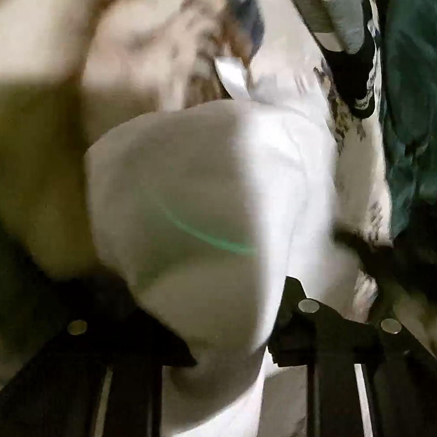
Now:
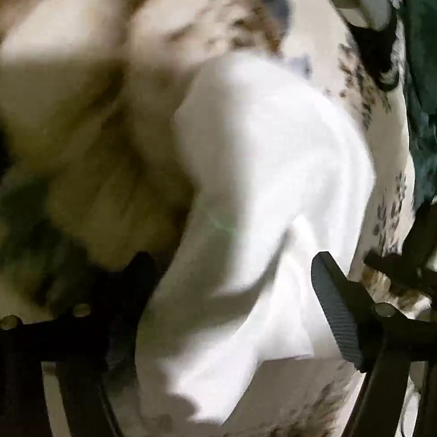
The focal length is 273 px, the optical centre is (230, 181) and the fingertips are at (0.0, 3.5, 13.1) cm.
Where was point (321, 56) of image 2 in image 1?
[292, 77]
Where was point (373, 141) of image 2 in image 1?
[345, 169]
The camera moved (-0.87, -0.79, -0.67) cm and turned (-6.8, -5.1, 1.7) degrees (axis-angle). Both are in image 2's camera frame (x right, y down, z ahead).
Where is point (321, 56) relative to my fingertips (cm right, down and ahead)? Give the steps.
Same point in image 1: (292, 77)
Lens distortion: too large to triangulate
Depth ≈ 20.4 cm
Right of the camera ≈ 7.7 cm
Down from the camera ≈ -10.5 cm
From the fingertips = (right, down, depth) − fingertips = (7.7, -10.5, 20.4) − (0.0, 3.5, 13.1) = (7.7, -14.0, 7.3) cm
If I closed now, would that point be between the fingertips? no
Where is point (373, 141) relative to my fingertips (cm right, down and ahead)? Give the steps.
Same point in image 1: (345, 169)
Lens distortion: too large to triangulate
Depth ≈ 30.2 cm
Right of the camera ≈ 17.6 cm
Down from the camera ≈ -4.9 cm
From the fingertips = (right, down, depth) − fingertips = (17.6, -4.9, 30.2) − (0.0, 3.5, 13.1) = (17.6, -8.4, 17.1) cm
If I closed now, would that point be between the fingertips? no
